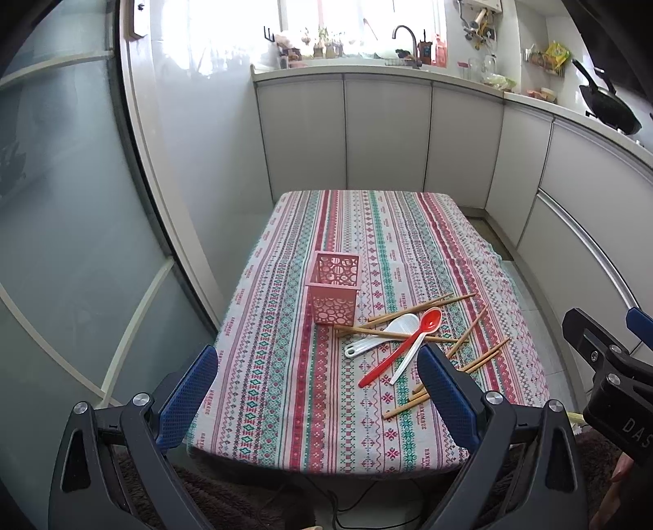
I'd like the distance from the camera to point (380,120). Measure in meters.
0.970 meters.
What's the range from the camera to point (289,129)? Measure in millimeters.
1043 millimeters.
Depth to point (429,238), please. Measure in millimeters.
597 millimeters.
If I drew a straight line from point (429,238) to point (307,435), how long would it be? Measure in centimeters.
53.1 centimeters.
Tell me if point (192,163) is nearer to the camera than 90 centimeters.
Yes.
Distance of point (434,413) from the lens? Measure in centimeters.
29.5 centimeters.
